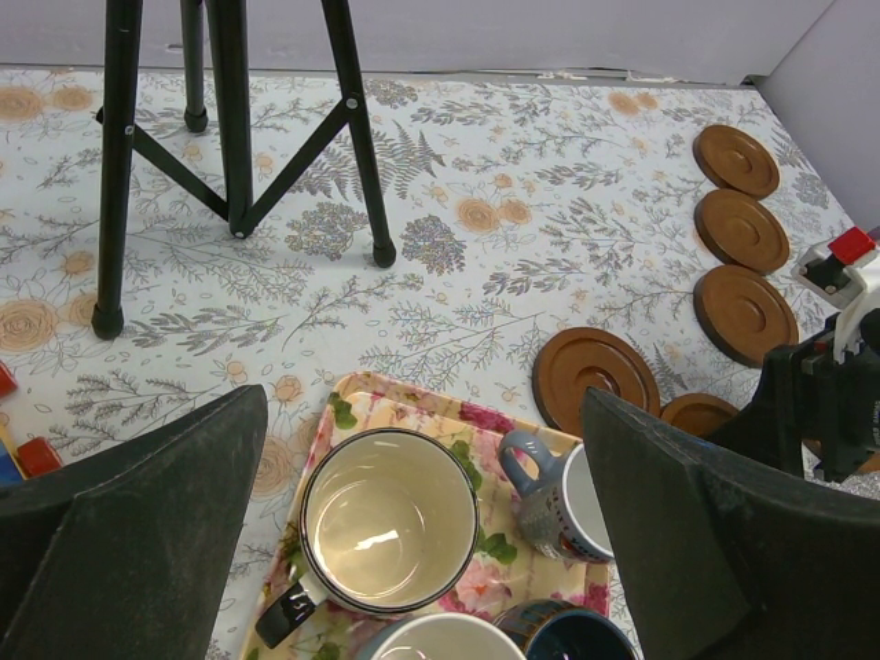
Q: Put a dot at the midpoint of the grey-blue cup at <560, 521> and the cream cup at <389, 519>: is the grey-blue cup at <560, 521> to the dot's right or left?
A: right
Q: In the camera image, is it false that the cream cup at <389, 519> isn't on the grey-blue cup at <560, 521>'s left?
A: yes
